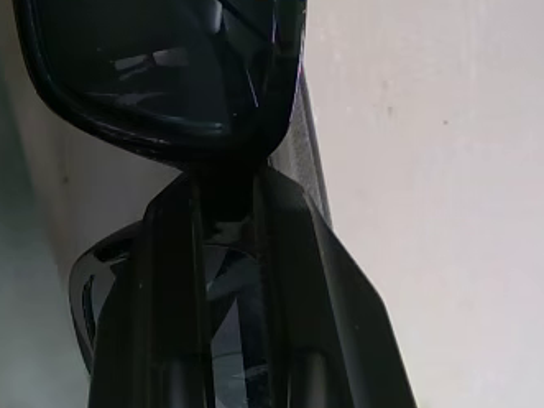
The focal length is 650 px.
- depth of pixel (520, 382): 0.320 m
- pixel (367, 397) depth estimate: 0.080 m
- pixel (449, 280) observed depth: 0.279 m
- pixel (411, 352) observed depth: 0.265 m
- pixel (73, 88) range from camera: 0.111 m
